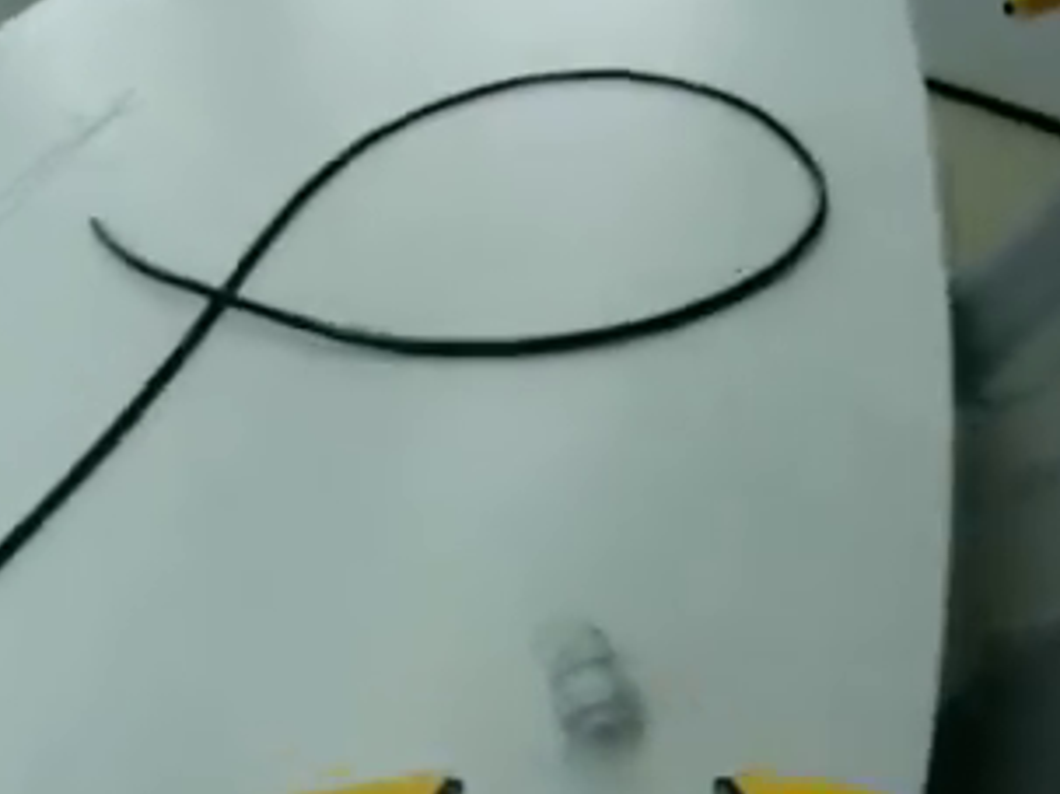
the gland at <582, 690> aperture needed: 2.5 cm
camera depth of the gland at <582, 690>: 20.6 cm
